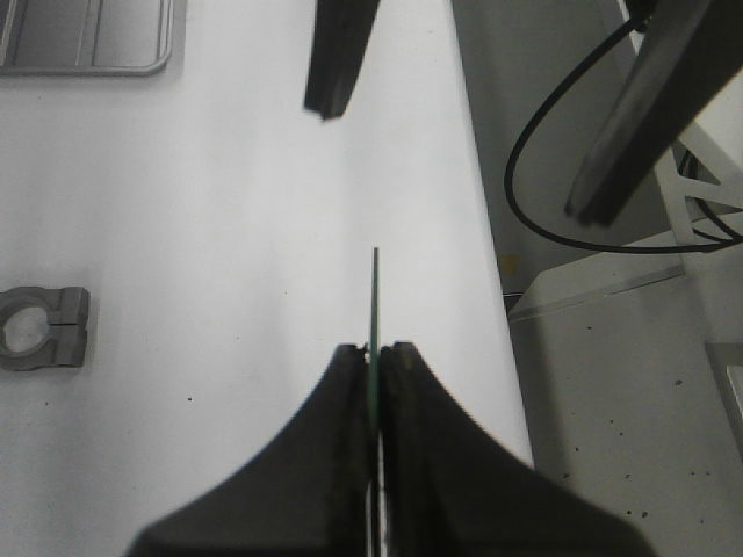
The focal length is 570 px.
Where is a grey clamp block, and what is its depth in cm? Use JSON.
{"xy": [60, 348], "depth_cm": 26.3}
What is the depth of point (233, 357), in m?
0.281
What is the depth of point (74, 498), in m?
0.250
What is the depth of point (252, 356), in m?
0.283
